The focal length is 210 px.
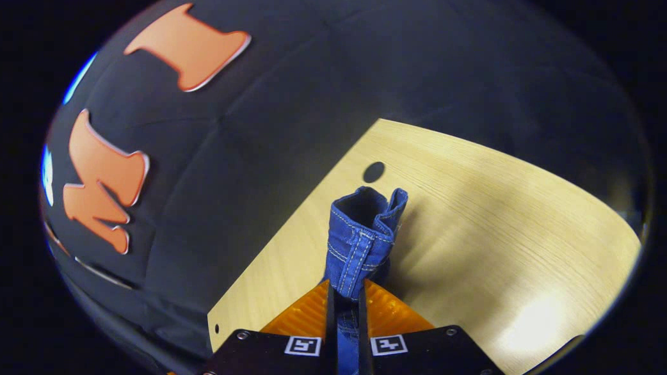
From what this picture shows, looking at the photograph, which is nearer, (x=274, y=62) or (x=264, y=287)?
(x=274, y=62)

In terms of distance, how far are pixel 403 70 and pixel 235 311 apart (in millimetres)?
949

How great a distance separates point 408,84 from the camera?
464 mm

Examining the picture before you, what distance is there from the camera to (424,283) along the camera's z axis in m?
0.214

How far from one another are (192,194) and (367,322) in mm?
455

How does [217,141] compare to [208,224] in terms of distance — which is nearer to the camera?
[217,141]

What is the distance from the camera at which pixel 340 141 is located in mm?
518

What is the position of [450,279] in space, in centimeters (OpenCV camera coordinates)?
(14.1, 12.5, 19.3)

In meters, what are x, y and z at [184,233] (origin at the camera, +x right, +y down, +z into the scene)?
(-0.388, 0.129, 0.414)

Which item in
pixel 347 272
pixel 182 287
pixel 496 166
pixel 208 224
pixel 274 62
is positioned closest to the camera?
pixel 347 272

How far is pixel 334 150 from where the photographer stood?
20.64 inches

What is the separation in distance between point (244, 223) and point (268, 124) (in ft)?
0.966

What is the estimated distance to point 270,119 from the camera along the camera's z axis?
393mm

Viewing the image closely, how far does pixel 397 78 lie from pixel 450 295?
0.552 metres

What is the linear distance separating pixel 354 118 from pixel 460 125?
319mm

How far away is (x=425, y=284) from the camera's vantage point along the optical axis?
21.1 centimetres

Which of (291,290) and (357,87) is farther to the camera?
(357,87)

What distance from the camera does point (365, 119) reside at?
52.0 centimetres

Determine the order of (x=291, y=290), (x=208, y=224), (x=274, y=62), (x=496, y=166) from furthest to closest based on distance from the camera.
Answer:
(x=208, y=224) > (x=291, y=290) > (x=274, y=62) > (x=496, y=166)

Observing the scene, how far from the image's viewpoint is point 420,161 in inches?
13.84

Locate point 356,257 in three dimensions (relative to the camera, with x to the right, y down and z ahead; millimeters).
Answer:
(14, 48, 115)

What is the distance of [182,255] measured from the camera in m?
0.437

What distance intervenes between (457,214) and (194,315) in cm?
106.1
